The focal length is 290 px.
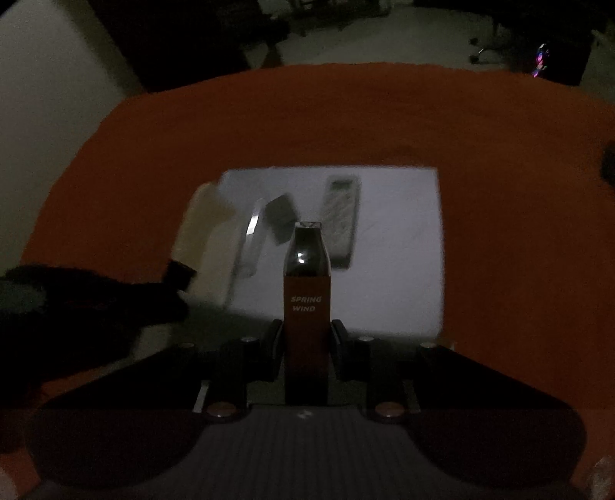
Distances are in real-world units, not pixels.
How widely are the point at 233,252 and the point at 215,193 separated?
0.08m

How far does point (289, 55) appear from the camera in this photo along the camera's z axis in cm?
176.4

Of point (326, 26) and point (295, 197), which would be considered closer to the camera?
point (295, 197)

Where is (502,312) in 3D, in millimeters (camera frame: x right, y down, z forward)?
(242, 66, 299)

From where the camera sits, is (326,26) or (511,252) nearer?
(511,252)

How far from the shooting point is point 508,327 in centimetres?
28.9

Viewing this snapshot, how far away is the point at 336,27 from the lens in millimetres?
1868

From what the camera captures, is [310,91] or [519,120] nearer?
[519,120]

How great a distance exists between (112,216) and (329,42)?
204.5 centimetres

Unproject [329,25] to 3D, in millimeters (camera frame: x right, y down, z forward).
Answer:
(181, -2058, 1913)

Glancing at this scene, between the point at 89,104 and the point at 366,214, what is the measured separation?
1475 millimetres

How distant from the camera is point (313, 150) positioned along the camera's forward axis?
1.621ft

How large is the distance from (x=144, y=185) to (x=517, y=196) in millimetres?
737

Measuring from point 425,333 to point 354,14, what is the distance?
2752 mm

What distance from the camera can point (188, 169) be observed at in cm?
55.4

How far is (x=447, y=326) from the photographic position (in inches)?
12.29

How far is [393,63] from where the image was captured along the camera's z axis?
58.0 centimetres

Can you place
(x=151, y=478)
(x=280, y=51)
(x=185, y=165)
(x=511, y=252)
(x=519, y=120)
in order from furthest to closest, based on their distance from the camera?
(x=280, y=51)
(x=185, y=165)
(x=519, y=120)
(x=511, y=252)
(x=151, y=478)

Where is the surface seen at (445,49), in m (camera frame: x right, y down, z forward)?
(0.913, -1.408, 1.386)

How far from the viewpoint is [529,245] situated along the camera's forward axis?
322 millimetres

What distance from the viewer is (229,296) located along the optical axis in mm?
361

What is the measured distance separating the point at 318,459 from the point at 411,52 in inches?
82.26

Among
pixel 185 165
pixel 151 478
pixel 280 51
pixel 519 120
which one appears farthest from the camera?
pixel 280 51
